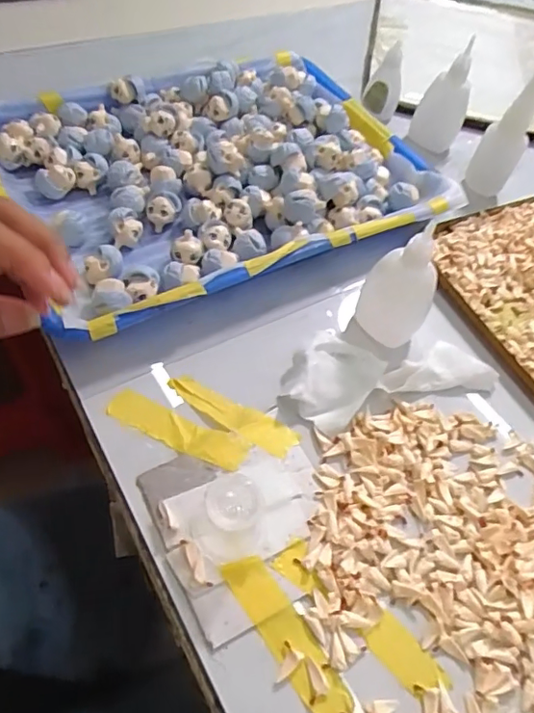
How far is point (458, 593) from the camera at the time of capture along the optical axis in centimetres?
27.7

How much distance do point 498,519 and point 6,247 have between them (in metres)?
0.282

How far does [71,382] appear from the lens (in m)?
0.323

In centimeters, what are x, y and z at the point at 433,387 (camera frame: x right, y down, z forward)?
(10.7, 2.0, 34.9)

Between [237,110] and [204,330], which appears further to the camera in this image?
[237,110]

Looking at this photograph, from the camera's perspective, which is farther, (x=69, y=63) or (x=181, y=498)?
(x=69, y=63)

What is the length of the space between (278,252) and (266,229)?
0.057m

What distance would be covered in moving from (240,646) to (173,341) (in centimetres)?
17.4

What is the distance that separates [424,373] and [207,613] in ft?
0.620

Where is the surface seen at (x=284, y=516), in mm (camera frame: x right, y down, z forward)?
(9, 84, 287)

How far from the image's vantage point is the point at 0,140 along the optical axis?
39.0 cm

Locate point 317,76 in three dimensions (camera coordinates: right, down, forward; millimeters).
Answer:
(50, -276, 519)

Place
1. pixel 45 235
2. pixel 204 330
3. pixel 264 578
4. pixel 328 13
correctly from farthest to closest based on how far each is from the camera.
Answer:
1. pixel 328 13
2. pixel 204 330
3. pixel 264 578
4. pixel 45 235

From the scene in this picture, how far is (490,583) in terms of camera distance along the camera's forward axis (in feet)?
0.928

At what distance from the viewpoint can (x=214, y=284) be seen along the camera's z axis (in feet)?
1.131

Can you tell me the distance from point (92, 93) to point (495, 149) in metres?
0.344

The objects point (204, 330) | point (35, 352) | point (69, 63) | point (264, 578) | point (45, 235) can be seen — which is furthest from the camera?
point (35, 352)

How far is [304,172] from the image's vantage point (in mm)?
400

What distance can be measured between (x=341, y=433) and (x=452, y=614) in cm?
10.5

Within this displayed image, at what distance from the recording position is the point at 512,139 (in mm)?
431

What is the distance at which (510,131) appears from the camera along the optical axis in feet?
1.398

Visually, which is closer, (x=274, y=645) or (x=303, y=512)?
(x=274, y=645)

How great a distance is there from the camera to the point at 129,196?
0.386 meters
